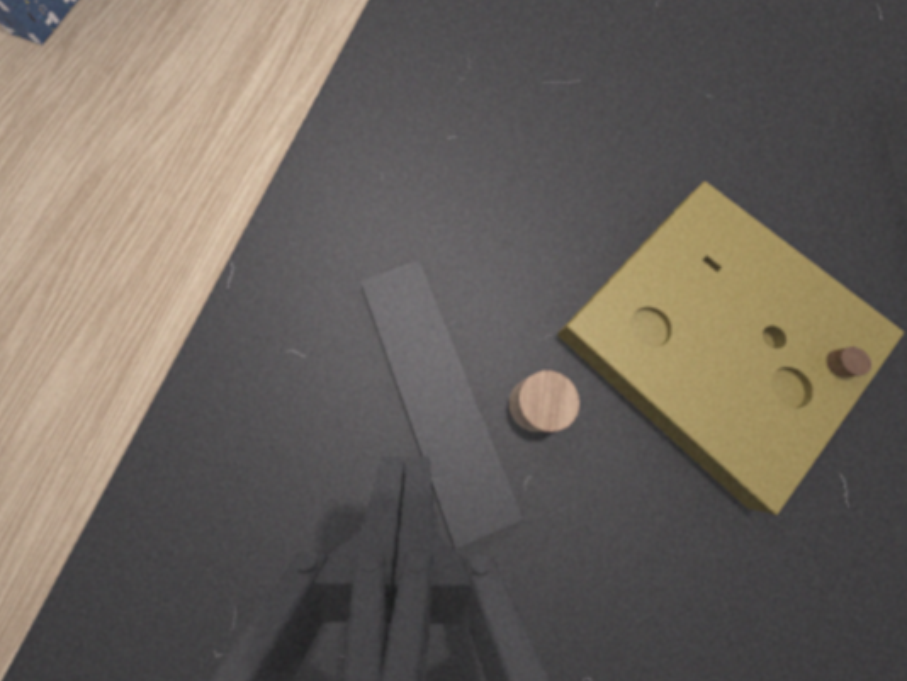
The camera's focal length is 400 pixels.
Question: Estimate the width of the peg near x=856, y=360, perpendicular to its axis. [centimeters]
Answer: 1.3 centimetres.

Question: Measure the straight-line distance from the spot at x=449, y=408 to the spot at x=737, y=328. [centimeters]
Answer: 13.6 centimetres.

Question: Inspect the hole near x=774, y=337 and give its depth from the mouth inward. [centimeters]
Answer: 0.7 centimetres.

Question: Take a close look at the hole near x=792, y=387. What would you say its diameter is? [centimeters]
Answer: 1.8 centimetres.

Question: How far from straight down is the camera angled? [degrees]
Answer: 14 degrees.

